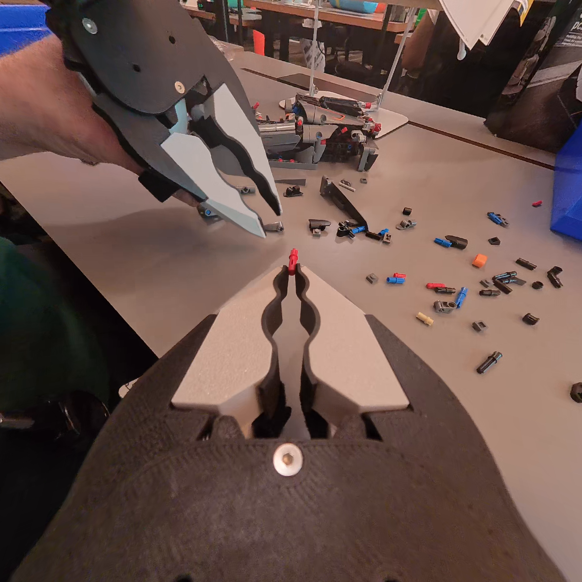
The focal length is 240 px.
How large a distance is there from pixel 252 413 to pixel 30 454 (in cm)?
13.4

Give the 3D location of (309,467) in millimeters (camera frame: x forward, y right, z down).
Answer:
(49, 4, 35)

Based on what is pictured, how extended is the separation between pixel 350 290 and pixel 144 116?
0.186 meters

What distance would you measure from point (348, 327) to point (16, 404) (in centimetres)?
17.2

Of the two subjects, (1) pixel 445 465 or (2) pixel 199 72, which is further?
(2) pixel 199 72

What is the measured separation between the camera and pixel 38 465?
0.120 metres

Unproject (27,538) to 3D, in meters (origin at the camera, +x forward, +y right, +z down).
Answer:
(0.109, -0.118, 0.111)

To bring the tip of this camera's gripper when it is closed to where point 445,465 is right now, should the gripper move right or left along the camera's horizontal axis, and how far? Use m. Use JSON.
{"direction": "right", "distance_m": 0.033}

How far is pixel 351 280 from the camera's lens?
8.66 inches

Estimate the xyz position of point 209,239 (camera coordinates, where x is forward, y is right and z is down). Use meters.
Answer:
(0.242, -0.081, -0.052)

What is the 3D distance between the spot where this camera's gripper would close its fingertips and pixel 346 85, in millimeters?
711

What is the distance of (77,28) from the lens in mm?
116

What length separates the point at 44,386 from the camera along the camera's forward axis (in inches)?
5.56

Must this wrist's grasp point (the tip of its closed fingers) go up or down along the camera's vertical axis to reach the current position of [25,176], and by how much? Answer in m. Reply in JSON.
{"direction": "up", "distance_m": 0.118}

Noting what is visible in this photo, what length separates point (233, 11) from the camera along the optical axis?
1935 mm

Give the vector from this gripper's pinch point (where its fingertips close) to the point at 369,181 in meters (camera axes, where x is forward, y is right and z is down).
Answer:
(0.179, 0.106, -0.134)

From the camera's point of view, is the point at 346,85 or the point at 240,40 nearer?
the point at 346,85

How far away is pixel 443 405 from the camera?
64 mm

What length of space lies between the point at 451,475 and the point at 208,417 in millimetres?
55

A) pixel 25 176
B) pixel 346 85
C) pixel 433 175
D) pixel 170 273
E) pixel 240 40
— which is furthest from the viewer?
pixel 240 40

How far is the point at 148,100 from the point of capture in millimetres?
140

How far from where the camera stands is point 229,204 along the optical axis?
0.615 feet

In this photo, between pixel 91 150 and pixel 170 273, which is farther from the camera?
pixel 170 273

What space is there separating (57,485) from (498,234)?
0.418m

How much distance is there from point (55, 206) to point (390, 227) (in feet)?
1.173

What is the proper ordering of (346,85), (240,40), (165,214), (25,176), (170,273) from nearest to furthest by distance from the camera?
1. (170,273)
2. (165,214)
3. (25,176)
4. (346,85)
5. (240,40)

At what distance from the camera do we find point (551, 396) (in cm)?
16.7
